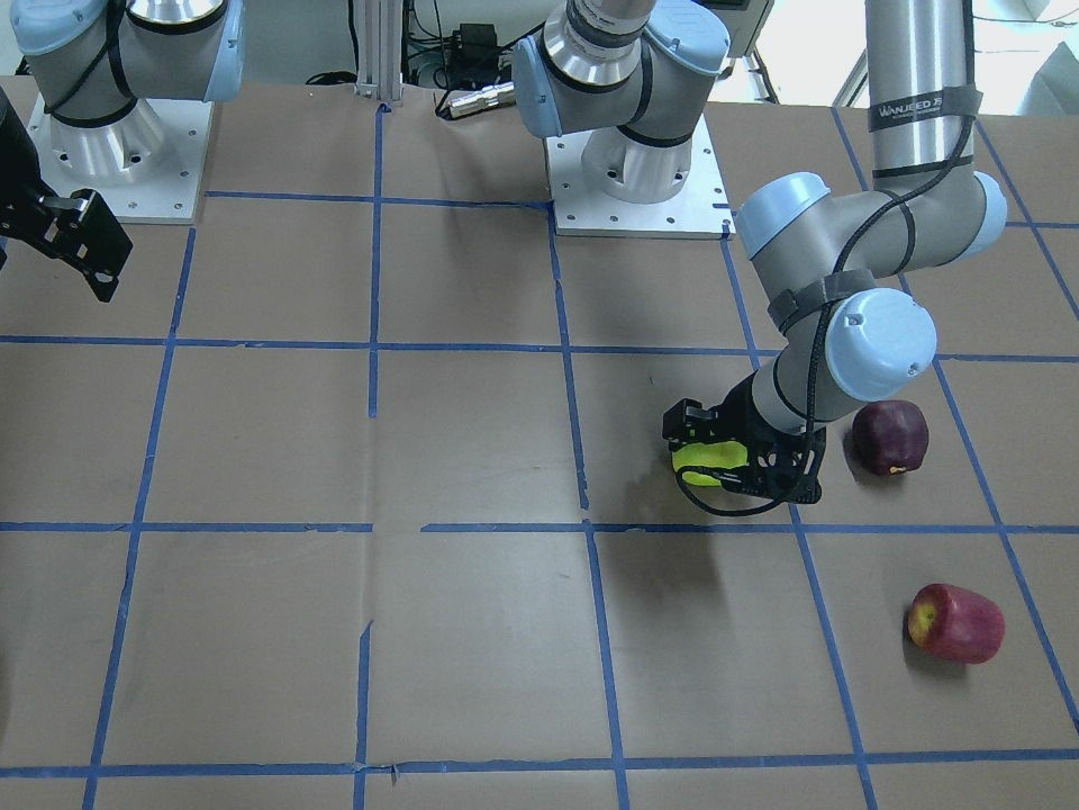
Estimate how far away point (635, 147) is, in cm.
104.5
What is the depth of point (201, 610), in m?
0.800
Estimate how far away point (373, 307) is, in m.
0.995
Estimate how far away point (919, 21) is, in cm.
61.5
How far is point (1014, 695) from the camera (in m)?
0.795
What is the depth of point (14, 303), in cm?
98.2
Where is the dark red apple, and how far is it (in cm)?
(888, 435), 87.1 cm
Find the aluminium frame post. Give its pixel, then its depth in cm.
(379, 20), 109.0 cm
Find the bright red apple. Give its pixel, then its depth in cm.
(954, 622), 76.2 cm
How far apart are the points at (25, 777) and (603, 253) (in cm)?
88.6
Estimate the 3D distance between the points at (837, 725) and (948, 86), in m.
0.585
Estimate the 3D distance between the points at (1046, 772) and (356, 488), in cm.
74.0
